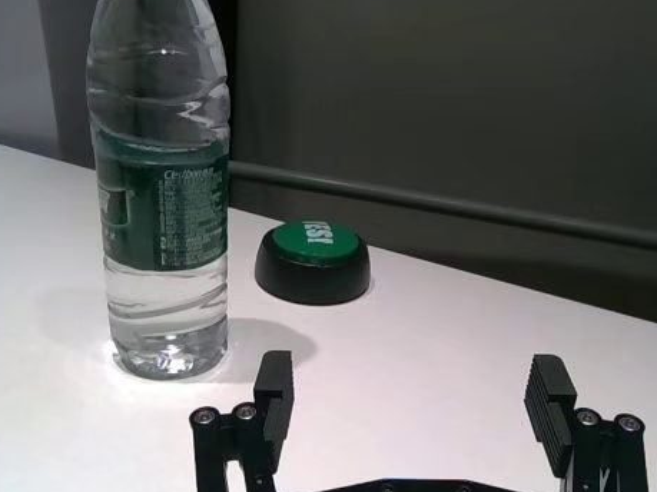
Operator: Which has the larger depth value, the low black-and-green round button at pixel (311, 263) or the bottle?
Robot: low black-and-green round button
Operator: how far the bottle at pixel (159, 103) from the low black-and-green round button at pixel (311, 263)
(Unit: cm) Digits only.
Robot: 18.0
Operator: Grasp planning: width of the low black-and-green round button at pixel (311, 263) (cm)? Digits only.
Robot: 8.1
